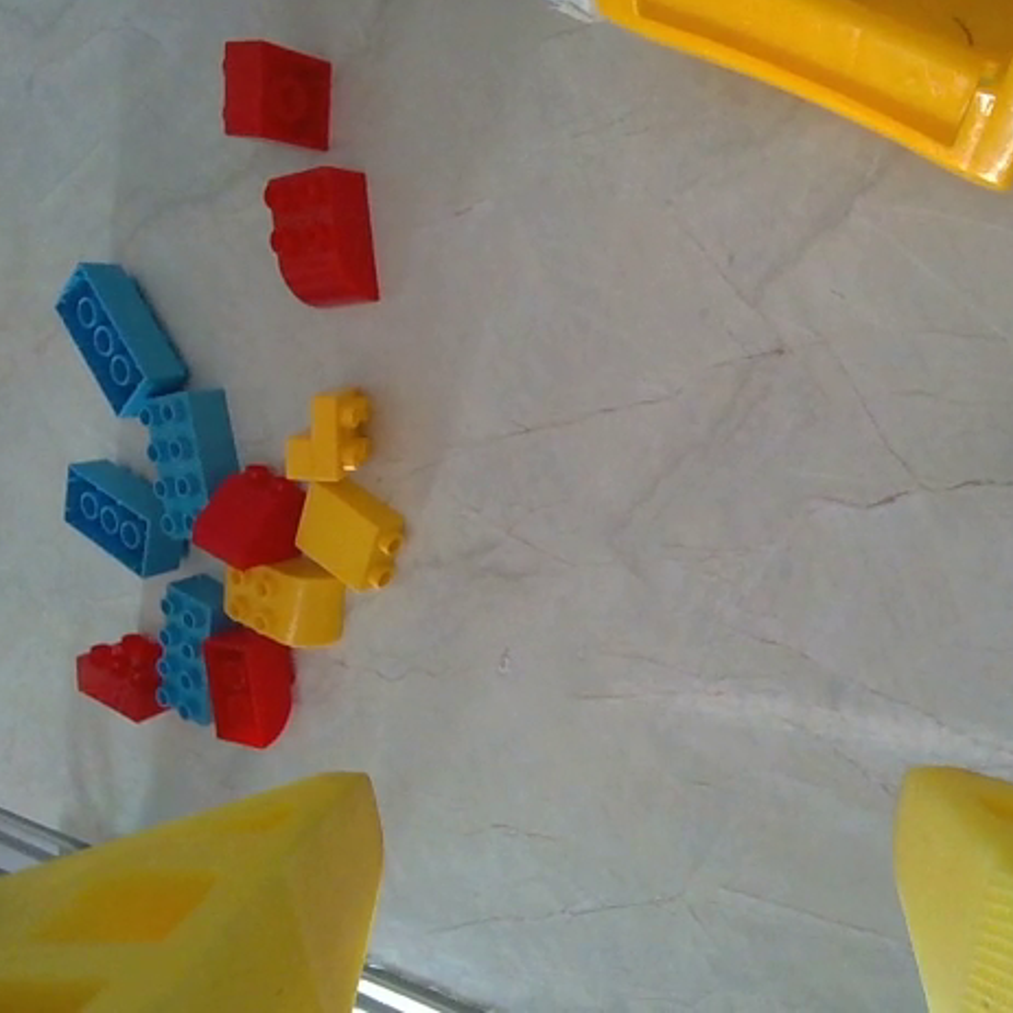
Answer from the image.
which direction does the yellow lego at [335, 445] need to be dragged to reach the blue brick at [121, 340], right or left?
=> left
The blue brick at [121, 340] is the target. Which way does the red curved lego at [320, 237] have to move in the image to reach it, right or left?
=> left
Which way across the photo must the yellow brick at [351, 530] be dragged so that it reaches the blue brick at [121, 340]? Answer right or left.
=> left
